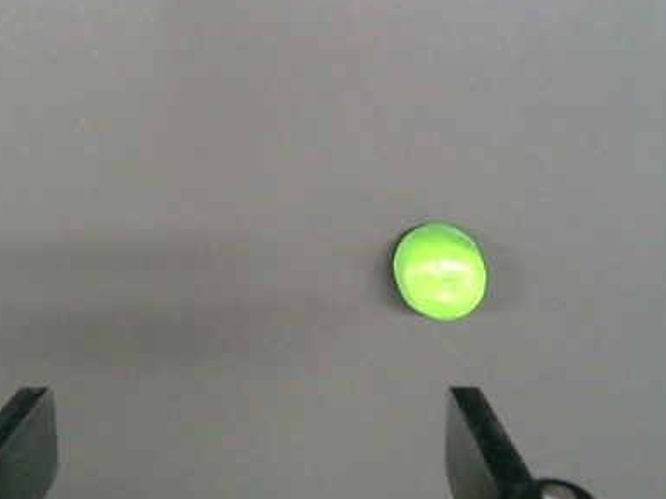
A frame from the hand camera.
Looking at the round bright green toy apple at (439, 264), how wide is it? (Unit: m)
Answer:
about 0.071 meters
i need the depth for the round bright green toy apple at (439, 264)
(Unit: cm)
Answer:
about 53.2 centimeters
